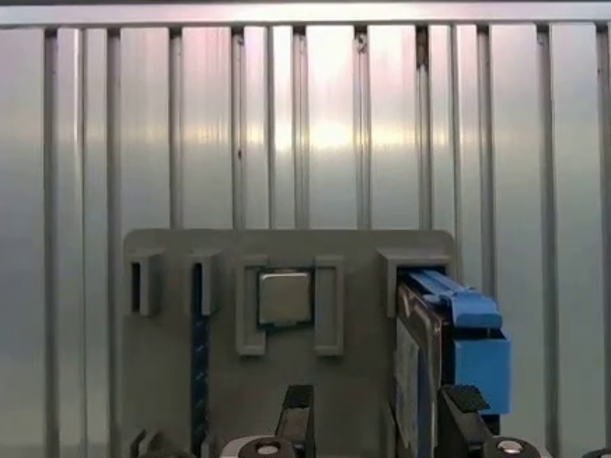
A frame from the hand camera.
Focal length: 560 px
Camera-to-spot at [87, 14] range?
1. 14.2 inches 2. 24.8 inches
1
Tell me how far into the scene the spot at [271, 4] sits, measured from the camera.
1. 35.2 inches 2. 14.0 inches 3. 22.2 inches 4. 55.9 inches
2
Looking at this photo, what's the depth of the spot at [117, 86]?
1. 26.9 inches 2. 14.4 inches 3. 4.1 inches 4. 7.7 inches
2
